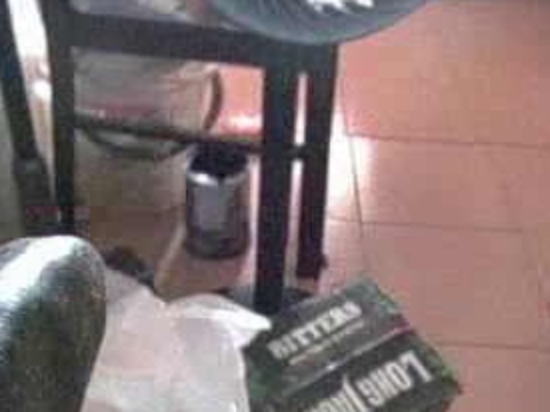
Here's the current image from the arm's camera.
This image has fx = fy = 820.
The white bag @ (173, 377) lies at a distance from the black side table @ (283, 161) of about 0.384 metres.
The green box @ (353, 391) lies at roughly 0.894 metres from the camera.
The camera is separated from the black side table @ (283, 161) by 0.879 metres.
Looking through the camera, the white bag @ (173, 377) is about 0.538 metres away.
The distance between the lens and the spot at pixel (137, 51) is 1.016 metres.
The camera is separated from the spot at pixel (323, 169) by 1.113 metres.
